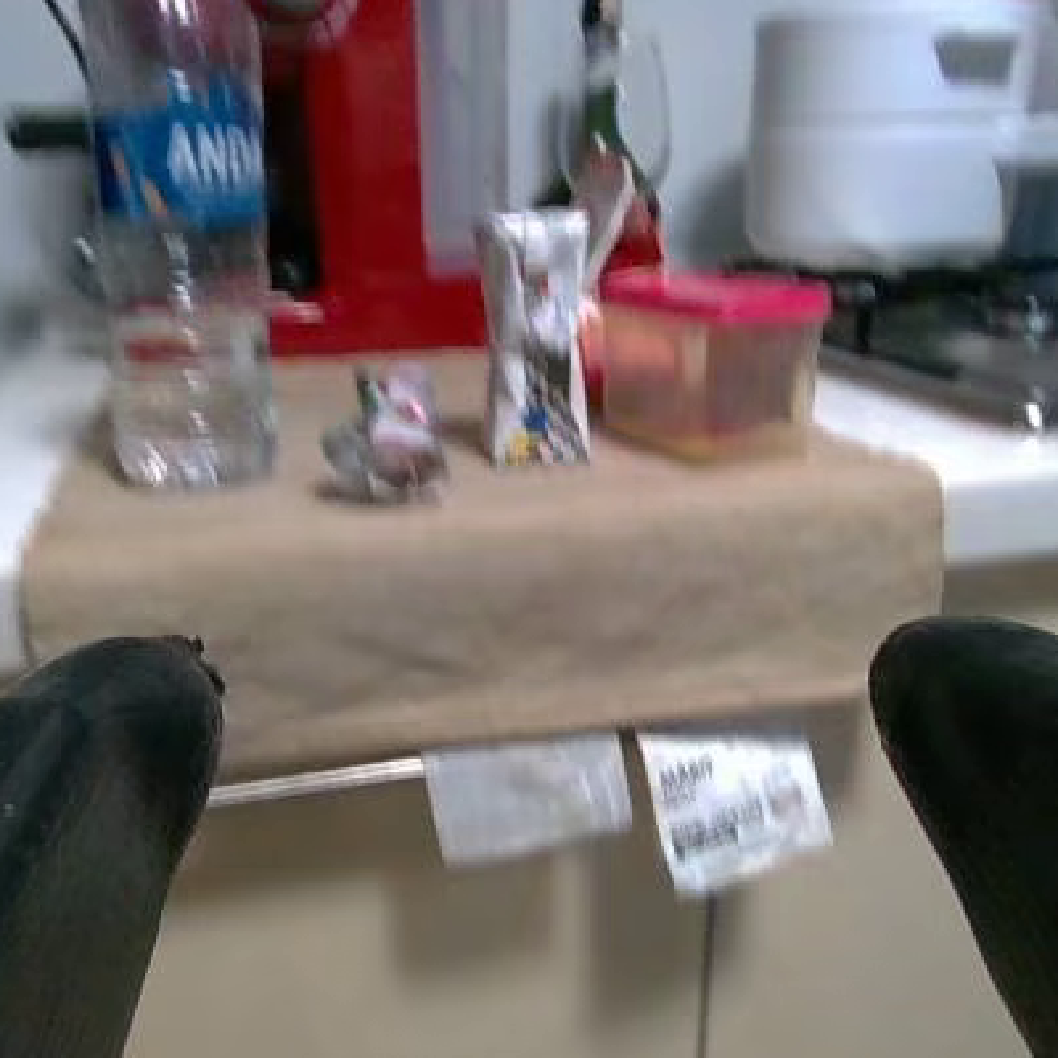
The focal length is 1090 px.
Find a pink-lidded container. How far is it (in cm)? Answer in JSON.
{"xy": [707, 350], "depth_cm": 40.4}
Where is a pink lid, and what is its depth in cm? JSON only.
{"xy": [712, 297], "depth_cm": 41.2}
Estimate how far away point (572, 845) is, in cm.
44.7
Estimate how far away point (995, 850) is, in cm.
8.3
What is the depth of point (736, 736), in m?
0.409
